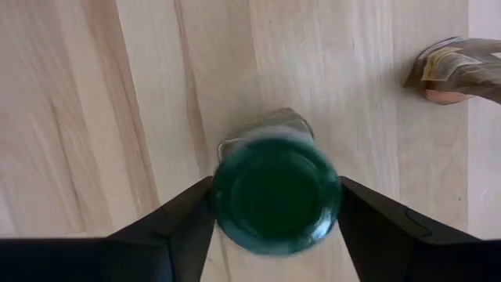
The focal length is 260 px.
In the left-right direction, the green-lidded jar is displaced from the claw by 0.2 cm left.
